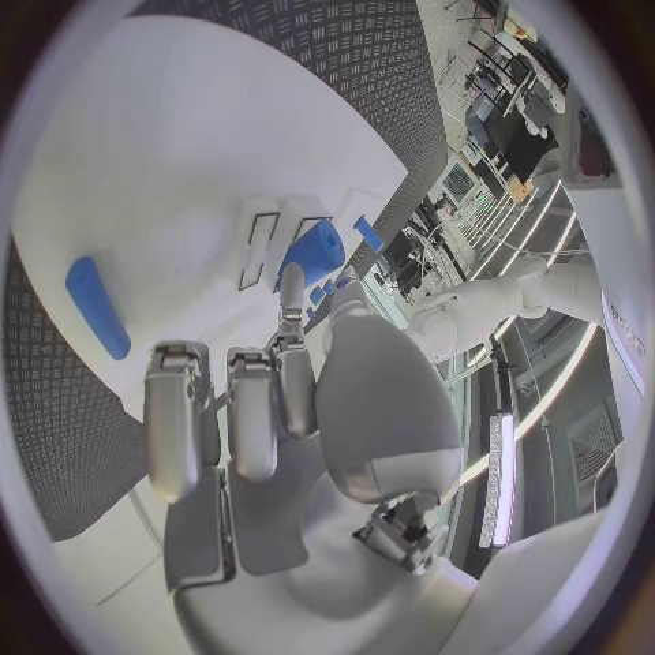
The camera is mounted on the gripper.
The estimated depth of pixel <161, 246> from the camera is 67 millimetres.
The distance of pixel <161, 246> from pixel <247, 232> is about 49 millimetres.
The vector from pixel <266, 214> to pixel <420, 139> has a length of 266 millimetres.
